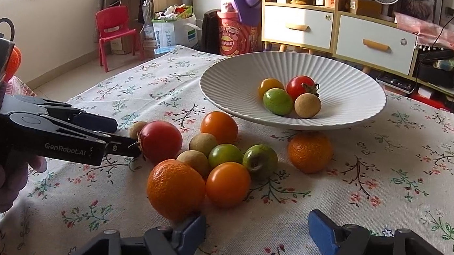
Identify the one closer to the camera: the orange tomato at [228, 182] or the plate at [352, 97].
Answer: The orange tomato
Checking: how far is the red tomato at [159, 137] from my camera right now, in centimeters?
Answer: Around 19.7 cm
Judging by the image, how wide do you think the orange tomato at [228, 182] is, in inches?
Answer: Around 1.3 in
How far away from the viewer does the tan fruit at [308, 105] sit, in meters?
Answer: Around 0.237 m
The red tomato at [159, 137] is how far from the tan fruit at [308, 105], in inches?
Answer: Around 5.7 in
